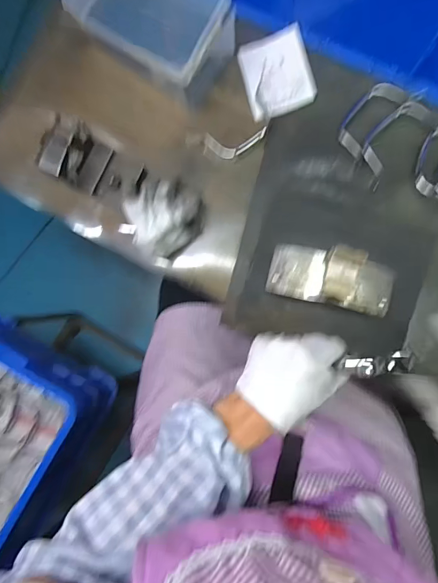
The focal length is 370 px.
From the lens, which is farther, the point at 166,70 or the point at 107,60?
the point at 107,60

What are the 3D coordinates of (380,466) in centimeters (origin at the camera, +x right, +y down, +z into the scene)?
(20.2, 21.9, 45.7)

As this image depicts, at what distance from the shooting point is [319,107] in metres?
0.475

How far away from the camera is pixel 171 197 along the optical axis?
42.8cm

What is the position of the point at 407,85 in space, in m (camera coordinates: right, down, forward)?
(0.237, -0.260, 0.465)

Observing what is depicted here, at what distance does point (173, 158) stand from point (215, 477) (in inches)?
15.11

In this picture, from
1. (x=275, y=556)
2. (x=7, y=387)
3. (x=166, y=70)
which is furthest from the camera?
(x=7, y=387)

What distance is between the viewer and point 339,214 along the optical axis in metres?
0.467

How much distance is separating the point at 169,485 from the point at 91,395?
1.290 ft

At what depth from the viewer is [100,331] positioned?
1.319 m

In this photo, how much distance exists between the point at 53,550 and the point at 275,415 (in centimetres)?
21.5

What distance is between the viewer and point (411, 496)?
0.442 metres

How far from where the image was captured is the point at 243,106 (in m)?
0.498

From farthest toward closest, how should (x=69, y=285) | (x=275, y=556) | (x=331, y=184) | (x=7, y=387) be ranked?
(x=69, y=285)
(x=7, y=387)
(x=331, y=184)
(x=275, y=556)

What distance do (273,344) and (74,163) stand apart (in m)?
0.313

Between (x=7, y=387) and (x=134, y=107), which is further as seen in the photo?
(x=7, y=387)

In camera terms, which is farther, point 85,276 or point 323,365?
point 85,276

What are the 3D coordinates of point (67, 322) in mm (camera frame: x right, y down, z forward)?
(-484, 99, 1217)

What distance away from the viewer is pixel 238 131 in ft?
1.613

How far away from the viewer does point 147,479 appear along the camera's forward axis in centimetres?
34.3

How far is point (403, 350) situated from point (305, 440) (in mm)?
162

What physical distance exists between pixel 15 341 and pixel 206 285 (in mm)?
449

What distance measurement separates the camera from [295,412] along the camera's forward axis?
1.092ft
